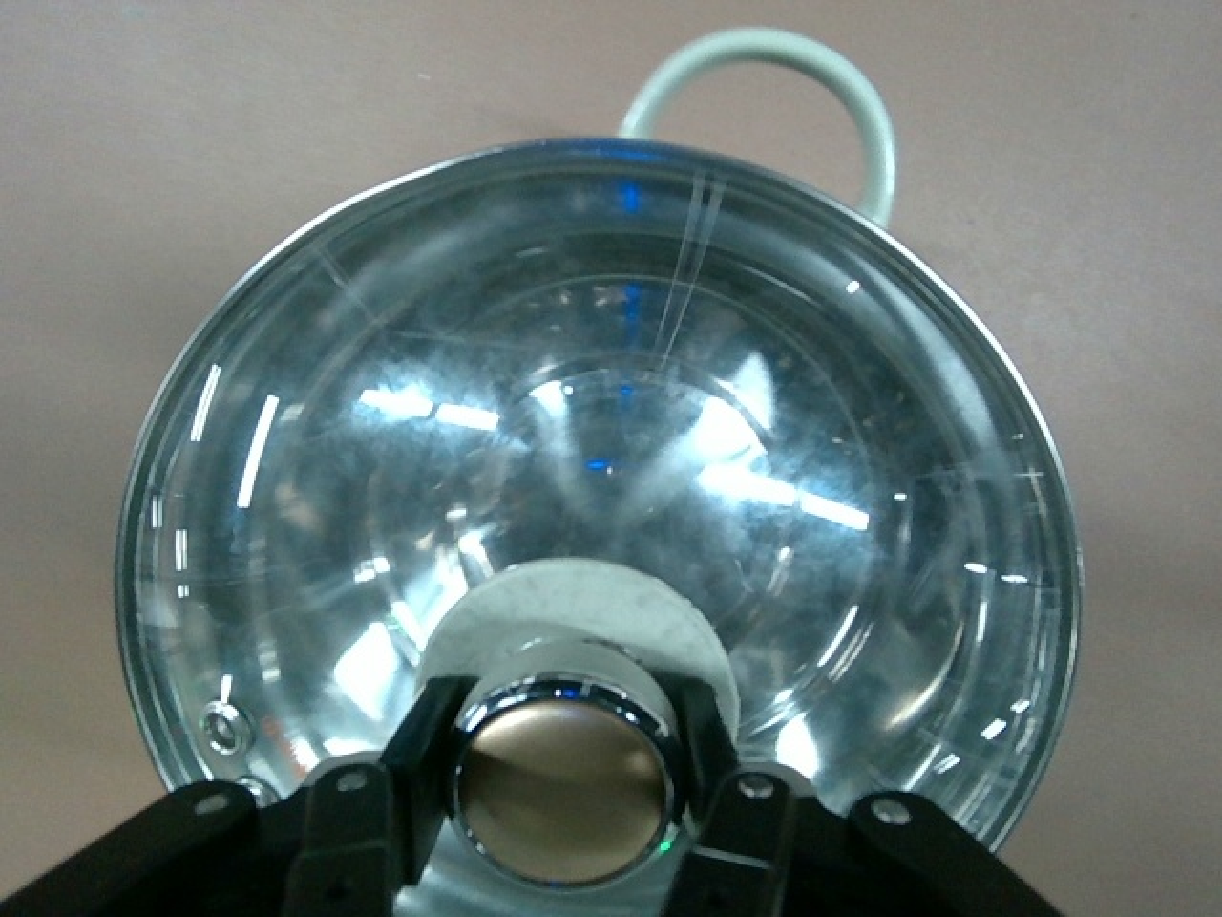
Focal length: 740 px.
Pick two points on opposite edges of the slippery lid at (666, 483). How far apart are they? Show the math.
True span ≈ 25.8 cm
Edges: (137, 449), (1071, 510)
Span in the image = sqrt((1071 - 137)^2 + (510 - 449)^2) = 936 px
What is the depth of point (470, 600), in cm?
17.4
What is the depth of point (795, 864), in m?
0.104
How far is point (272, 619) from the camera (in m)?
0.221
